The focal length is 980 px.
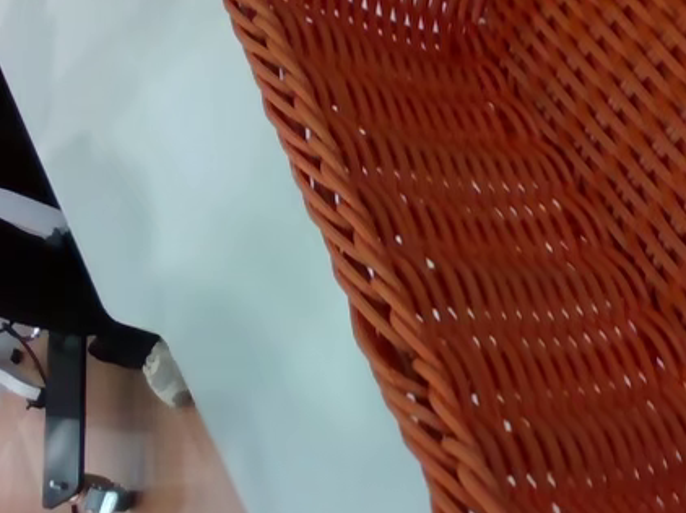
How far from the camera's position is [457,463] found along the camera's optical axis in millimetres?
191

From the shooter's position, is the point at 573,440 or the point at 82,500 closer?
the point at 573,440

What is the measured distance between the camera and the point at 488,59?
1.075ft

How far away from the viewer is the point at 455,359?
0.214 metres

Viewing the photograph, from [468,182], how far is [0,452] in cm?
210.4

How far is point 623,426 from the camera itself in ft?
0.737

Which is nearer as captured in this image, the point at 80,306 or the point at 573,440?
the point at 573,440

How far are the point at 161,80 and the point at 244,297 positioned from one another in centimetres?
15.0

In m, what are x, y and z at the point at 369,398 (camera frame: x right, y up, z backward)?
(0.009, -0.048, -0.326)

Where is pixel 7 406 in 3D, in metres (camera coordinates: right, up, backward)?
(-0.734, -0.333, -2.223)

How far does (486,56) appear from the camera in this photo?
32.9 cm

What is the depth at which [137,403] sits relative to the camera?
184.1cm

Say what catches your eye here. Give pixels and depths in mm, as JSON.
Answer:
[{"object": "small caster", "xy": [96, 494], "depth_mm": 1765}, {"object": "black metal stand leg", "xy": [59, 414], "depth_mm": 1818}]

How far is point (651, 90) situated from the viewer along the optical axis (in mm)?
279

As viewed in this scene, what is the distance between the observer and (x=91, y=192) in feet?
1.695

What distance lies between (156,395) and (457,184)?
1531 mm

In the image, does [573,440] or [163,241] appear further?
[163,241]

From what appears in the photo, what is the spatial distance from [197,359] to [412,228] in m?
0.187
